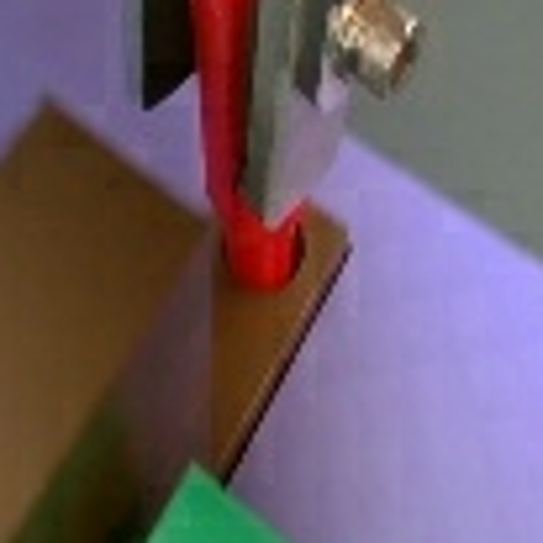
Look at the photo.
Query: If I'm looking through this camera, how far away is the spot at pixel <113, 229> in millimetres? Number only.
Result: 111
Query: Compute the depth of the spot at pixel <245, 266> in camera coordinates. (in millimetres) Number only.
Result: 184
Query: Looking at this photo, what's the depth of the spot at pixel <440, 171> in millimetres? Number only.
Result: 292
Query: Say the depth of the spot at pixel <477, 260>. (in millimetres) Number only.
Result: 211
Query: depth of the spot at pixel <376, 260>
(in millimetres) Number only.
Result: 209
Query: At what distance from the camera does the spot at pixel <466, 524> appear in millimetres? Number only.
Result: 182
